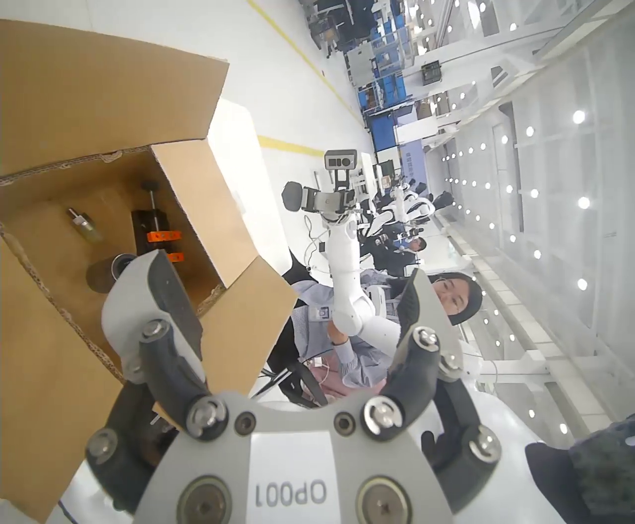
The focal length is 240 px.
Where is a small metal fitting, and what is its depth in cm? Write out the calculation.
Pixel: (83, 227)
Edge pixels: (74, 209), (95, 242)
Apparent size = √((95 − 74)² + (242 − 209)²) = 39 px
Real size ≈ 5.7 cm
Distance from the camera = focal length × real size ÷ apparent size = 240 × 5.7 ÷ 39 = 35.1 cm
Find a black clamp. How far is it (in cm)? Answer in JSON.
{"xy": [158, 230], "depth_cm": 43.8}
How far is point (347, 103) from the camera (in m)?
5.629
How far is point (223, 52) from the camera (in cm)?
175.1
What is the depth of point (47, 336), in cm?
17.6
